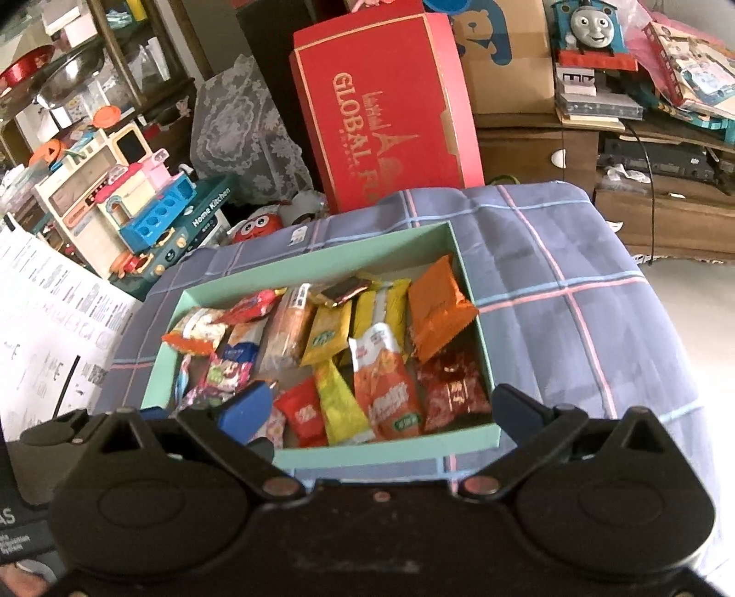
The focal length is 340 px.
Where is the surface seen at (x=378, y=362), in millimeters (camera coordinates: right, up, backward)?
(-2, -54, -308)

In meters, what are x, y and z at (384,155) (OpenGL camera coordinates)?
(0.010, 0.296, -0.639)

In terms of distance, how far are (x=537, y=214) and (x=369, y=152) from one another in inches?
14.36

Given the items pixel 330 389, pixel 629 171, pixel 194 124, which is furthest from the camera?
pixel 194 124

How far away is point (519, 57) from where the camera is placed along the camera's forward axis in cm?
52.2

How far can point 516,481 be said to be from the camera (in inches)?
2.15

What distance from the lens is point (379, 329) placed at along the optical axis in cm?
32.1

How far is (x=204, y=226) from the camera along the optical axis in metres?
0.958

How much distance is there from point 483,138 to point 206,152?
94.0 centimetres

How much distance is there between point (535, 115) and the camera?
613 mm

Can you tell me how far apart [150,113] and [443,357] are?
1.446 metres

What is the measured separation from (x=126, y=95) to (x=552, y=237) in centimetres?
139.1

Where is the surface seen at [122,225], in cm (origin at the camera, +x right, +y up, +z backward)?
(-75.5, 22.8, -77.5)

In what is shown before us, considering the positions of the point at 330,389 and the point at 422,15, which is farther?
the point at 422,15

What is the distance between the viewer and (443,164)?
0.627 metres

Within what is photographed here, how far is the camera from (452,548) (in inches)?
1.60

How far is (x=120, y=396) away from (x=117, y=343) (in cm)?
22.4

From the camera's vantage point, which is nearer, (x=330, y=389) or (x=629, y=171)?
(x=330, y=389)

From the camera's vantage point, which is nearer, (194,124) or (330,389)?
(330,389)

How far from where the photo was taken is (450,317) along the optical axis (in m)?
0.289

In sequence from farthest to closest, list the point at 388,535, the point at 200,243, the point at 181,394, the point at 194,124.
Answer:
the point at 194,124
the point at 200,243
the point at 181,394
the point at 388,535

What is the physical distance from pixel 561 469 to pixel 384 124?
67.1cm

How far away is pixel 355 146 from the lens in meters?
0.638
